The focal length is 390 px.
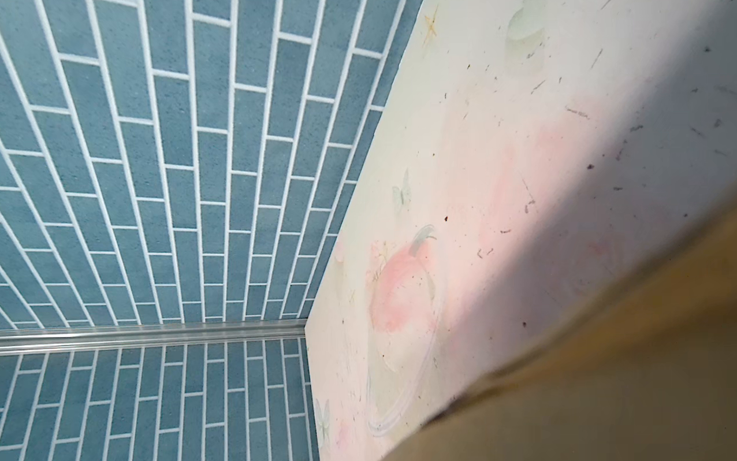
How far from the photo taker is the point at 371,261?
19.80 inches

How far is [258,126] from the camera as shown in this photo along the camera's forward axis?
0.507 metres

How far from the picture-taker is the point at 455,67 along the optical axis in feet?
1.115

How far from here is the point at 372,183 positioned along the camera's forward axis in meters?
0.508

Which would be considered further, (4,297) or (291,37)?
(4,297)

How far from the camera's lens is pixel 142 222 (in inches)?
23.16

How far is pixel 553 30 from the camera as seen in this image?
242 millimetres

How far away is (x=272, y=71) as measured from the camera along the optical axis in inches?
18.04

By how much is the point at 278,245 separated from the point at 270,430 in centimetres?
37.0

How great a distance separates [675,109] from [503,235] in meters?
0.116

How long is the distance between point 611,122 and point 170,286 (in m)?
0.734

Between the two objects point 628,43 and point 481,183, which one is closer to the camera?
point 628,43

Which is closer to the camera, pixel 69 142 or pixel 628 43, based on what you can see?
pixel 628 43

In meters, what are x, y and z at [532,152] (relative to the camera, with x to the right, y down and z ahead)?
(0.103, -0.044, 0.250)

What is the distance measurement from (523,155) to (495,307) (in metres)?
0.098

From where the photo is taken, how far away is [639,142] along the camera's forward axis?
0.612 ft

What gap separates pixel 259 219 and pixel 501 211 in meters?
0.451

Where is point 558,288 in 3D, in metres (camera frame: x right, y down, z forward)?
(0.109, 0.032, 0.223)

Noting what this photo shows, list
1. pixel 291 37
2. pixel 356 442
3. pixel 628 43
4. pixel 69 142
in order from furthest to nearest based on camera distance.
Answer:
pixel 356 442, pixel 69 142, pixel 291 37, pixel 628 43

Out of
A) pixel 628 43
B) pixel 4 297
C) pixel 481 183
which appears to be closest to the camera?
pixel 628 43

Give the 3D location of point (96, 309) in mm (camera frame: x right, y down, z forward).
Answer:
(-519, 145, 731)

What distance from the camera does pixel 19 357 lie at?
72.2 centimetres

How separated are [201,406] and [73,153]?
1.665 ft
